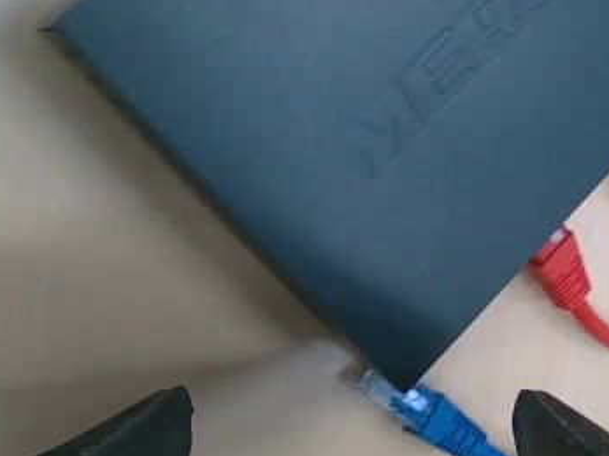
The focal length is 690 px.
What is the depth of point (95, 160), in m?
0.128
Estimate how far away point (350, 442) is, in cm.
18.5
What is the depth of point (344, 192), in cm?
12.9
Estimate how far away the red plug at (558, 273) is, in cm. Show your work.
Real size ~ 1.3 cm
Edge pixels: (539, 283), (582, 261)
Apparent size = sqrt((582 - 539)**2 + (283 - 261)**2) = 48 px
Distance = focal length * real size / apparent size = 690 * 1.3 / 48 = 18.7 cm
